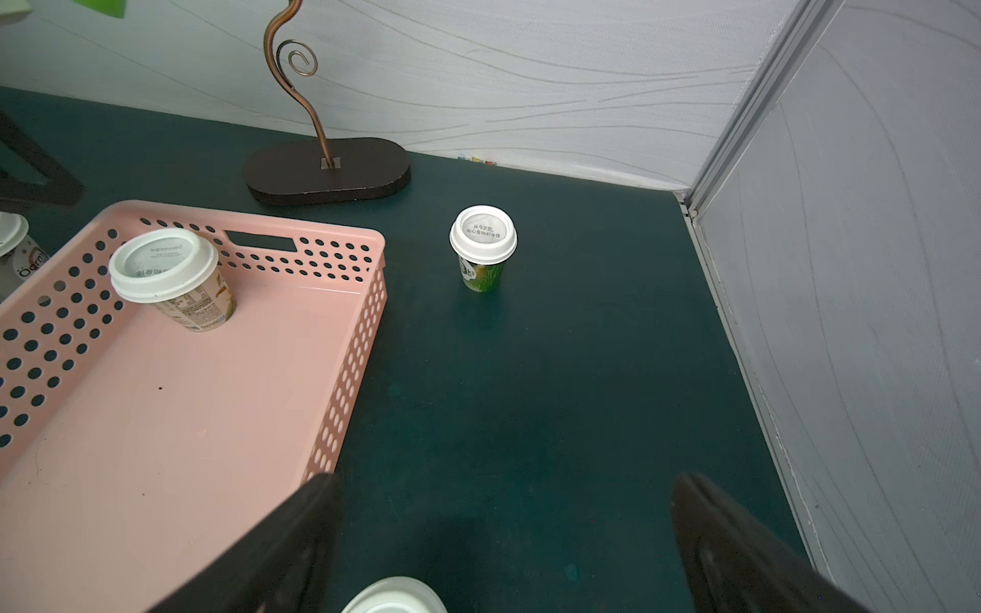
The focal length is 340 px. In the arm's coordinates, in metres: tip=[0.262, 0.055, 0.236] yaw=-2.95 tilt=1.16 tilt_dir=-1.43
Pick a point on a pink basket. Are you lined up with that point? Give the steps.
Pink basket: pixel (165, 428)
Where the gripper would land, going straight down: (467, 565)
Gap right in the picture ~ -0.265 m
Gap up in the picture ~ 0.083 m
Picture right, in the arm's axes = (cos(yaw), sin(yaw)) = (cos(-2.95), sin(-2.95)) = (-0.982, -0.190)
Picture up, in the arm's axes = (-sin(yaw), cos(yaw)) = (0.190, -0.982)
Move = gap right * picture right + gap up * picture up = -0.265 * (-0.982, -0.190) + 0.083 * (0.190, -0.982) = (0.276, -0.031) m
New position = tip + move = (0.262, 0.055) + (0.276, -0.031) = (0.538, 0.024) m
Length of the move = sqrt(0.276**2 + (-0.031)**2) = 0.278 m
Lined up (within 0.02 m)? 0.278 >= 0.02, so no
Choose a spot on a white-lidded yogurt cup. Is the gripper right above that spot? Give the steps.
White-lidded yogurt cup: pixel (165, 273)
Where the gripper would land, going straight down: (467, 565)
Gap right in the picture ~ -0.269 m
Gap up in the picture ~ 0.173 m
Picture right, in the arm's axes = (cos(yaw), sin(yaw)) = (cos(-2.95), sin(-2.95)) = (-0.982, -0.190)
Picture up, in the arm's axes = (-sin(yaw), cos(yaw)) = (0.190, -0.982)
Move = gap right * picture right + gap up * picture up = -0.269 * (-0.982, -0.190) + 0.173 * (0.190, -0.982) = (0.297, -0.119) m
New position = tip + move = (0.262, 0.055) + (0.297, -0.119) = (0.559, -0.064) m
Length of the move = sqrt(0.297**2 + (-0.119)**2) = 0.320 m
Lined up (within 0.02 m)? 0.320 >= 0.02, so no
